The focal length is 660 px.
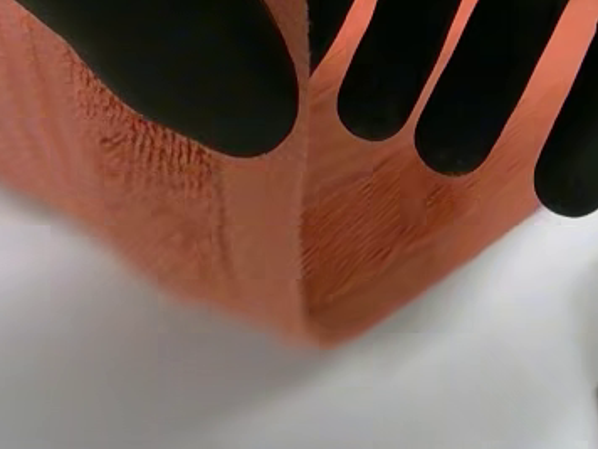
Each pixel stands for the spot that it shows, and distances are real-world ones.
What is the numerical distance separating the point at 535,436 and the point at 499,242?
6.9 cm

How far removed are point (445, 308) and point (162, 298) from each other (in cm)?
9.5

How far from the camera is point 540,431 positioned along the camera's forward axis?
8.83 inches

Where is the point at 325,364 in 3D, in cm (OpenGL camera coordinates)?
(0.9, -4.3, -20.9)

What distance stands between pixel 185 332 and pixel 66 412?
0.037m

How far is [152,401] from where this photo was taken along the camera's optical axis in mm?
190

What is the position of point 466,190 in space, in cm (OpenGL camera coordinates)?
(6.3, 1.3, -24.3)

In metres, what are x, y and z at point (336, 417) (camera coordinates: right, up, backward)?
(0.012, -0.059, -0.204)

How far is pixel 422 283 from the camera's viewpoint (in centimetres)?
22.5

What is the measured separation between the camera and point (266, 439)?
0.196 metres

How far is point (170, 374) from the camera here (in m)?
0.193

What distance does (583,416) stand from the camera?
0.232 meters

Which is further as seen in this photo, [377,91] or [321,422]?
[321,422]

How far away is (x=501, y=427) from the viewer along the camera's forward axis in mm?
220

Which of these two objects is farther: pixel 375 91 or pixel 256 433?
pixel 256 433

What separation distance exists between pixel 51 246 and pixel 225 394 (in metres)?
0.064

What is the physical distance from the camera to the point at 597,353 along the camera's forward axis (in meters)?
0.243

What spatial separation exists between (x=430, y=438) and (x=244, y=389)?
63mm

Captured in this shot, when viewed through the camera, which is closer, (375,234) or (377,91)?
(377,91)

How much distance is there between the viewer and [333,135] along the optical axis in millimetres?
230

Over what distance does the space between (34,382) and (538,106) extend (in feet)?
0.698
